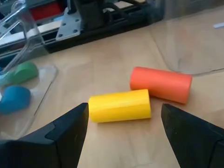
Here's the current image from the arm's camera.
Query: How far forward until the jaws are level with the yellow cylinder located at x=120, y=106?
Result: 35 mm.
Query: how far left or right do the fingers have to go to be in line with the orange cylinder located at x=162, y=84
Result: Right: 40 mm.
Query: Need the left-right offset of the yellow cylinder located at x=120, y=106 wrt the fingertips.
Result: Left: 3 mm.
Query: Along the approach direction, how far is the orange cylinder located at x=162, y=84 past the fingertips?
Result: 48 mm.
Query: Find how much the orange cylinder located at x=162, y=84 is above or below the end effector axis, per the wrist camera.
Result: Up: 4 mm.
